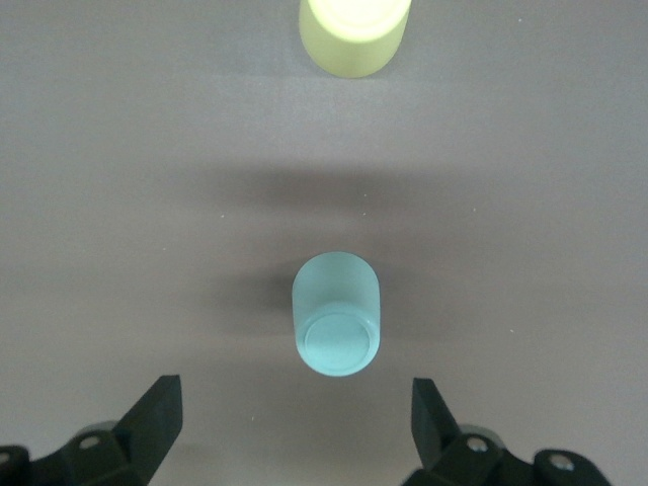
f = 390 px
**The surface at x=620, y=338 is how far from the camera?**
Roughly 34.9 cm.

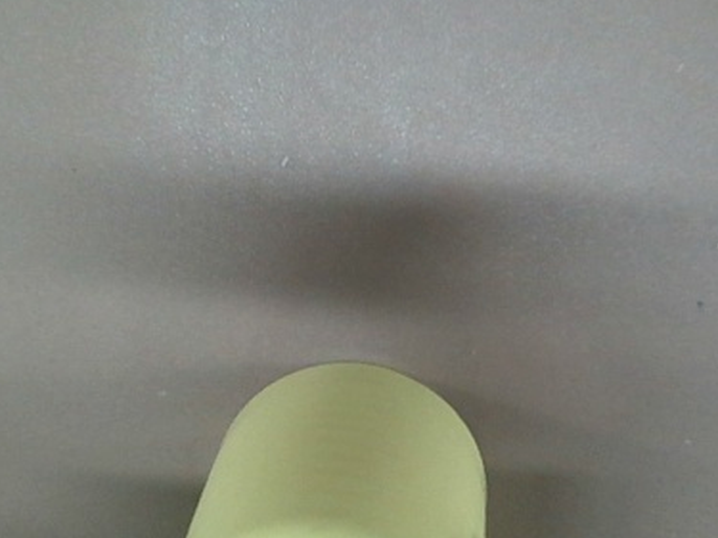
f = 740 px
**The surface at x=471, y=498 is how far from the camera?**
Roughly 16.2 cm.

